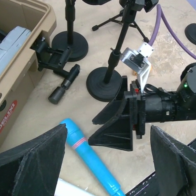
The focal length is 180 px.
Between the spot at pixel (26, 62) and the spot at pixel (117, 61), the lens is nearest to the spot at pixel (26, 62).
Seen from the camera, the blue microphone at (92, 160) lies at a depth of 16 inches.
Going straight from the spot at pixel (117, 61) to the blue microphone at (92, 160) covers 9 inches.
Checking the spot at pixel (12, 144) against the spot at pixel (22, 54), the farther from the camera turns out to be the spot at pixel (12, 144).
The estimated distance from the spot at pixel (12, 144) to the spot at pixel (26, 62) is 8 inches.
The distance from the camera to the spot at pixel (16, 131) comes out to 17 inches.
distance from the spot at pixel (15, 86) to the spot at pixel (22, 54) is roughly 2 inches
